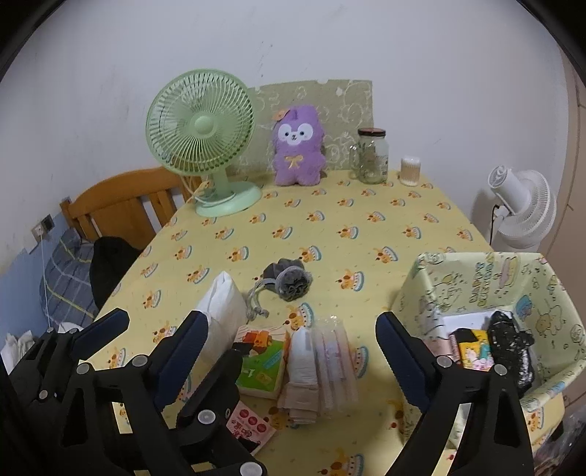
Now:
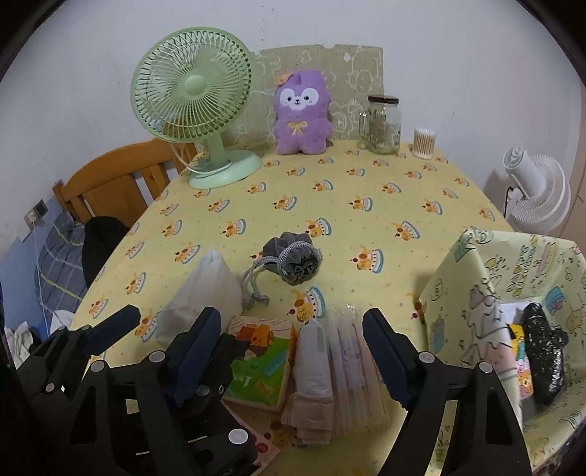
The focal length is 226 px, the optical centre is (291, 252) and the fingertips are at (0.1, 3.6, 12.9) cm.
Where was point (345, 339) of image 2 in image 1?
[328, 342]
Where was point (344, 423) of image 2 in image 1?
[326, 406]
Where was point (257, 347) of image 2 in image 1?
[258, 347]
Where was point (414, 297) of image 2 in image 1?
[388, 309]
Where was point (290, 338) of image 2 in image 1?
[284, 340]
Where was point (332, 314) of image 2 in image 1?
[318, 323]
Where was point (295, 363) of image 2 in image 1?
[288, 360]
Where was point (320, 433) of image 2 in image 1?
[308, 413]
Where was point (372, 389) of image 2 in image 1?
[348, 380]
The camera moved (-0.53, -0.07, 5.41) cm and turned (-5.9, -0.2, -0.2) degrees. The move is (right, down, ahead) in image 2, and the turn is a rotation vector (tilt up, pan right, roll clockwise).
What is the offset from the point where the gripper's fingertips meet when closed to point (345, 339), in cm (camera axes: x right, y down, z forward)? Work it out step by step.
Same point in image 1: (328, 342)
Lens distortion: small
Corrected for the turn = (328, 342) rotated by (5.9, 0.2, 0.2) degrees = (327, 316)
Shift in y = 316 - 339 = -23 px
Pixels from centre = 316 - 252 = 64 px
Depth = (focal length * move down - pixels from centre * move ahead) / shift = (226 * (-0.07) - 64 * 5.41) / (-23) = (-15.82 - 346.24) / (-23) = -362.06 / (-23) = 15.7 cm
Right of the camera: about 4.1 cm
Down from the camera: about 6.5 cm
Offset = (right, down, depth) - fingertips = (4.1, 6.5, 15.7) - (0.1, 3.6, 12.9) = (4.0, 2.9, 2.8) cm
Between the fingers? no
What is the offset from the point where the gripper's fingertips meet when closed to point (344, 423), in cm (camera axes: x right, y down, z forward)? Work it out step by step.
Same point in image 1: (326, 406)
Lens distortion: too large to triangulate
Estimated depth: about 11.9 cm
Right of the camera: about 3.7 cm
Down from the camera: about 11.7 cm
Offset = (right, down, depth) - fingertips = (3.7, 11.7, 11.9) - (0.1, 3.6, 12.9) = (3.6, 8.1, -1.0) cm
Between the fingers? no
